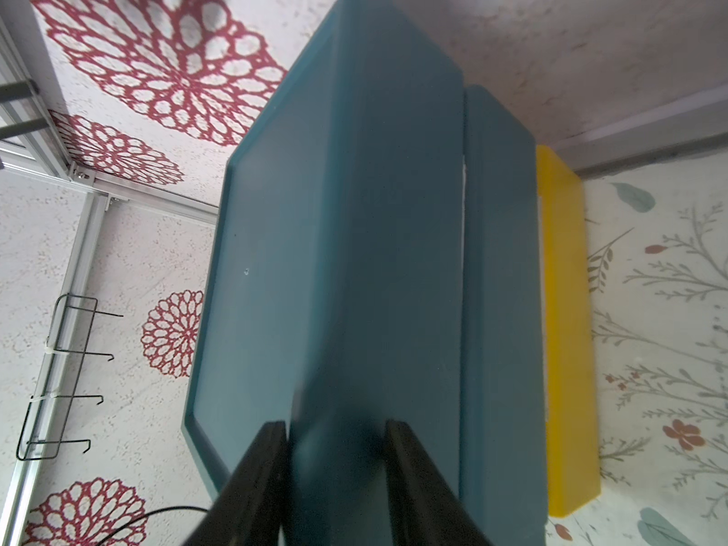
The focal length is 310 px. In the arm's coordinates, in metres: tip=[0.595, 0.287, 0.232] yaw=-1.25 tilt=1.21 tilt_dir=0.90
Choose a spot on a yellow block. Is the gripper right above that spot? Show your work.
Yellow block: pixel (573, 435)
Going straight down, the gripper lands at: (336, 441)
Gap right in the image ≈ 0.005 m
Gap up in the image ≈ -0.001 m
Image right, in the arm's axes = (cos(yaw), sin(yaw)) = (cos(-1.25), sin(-1.25)) = (0.315, -0.949)
Image up, in the arm's axes = (-sin(yaw), cos(yaw)) = (0.949, 0.315)
Move = gap right × image right + gap up × image up = 0.005 × (0.315, -0.949) + (-0.001) × (0.949, 0.315) = (0.001, -0.005) m
New position = tip + move = (0.595, 0.287) + (0.001, -0.005) = (0.596, 0.282) m
Distance to move = √(0.001² + (-0.005)²) = 0.005 m
Lined up (within 0.02 m)? 0.005 < 0.02, so yes
